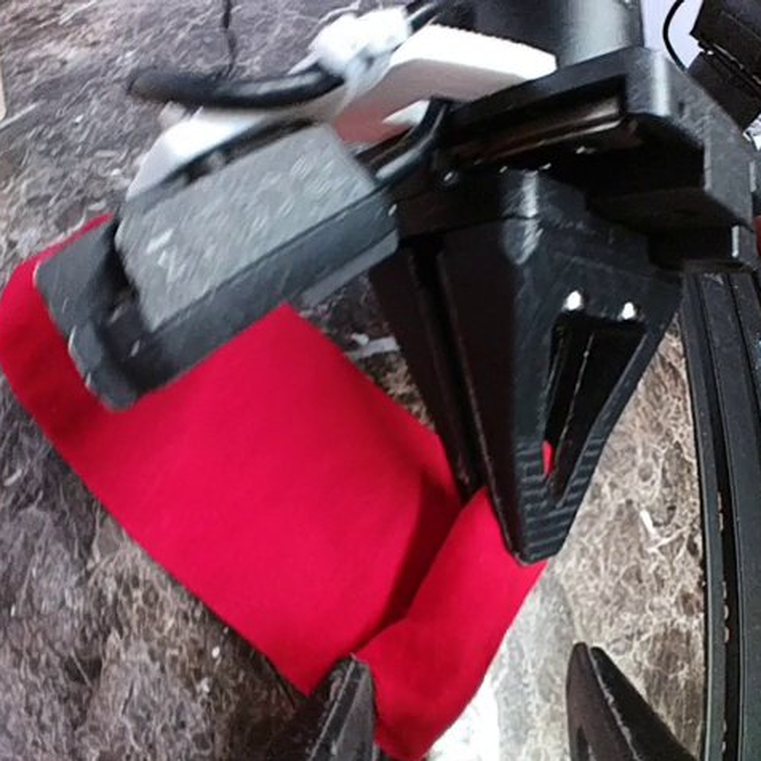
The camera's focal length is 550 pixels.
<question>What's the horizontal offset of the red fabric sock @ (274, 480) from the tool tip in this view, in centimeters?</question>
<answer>left 4.9</answer>
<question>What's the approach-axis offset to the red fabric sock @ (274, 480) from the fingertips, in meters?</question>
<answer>0.050</answer>
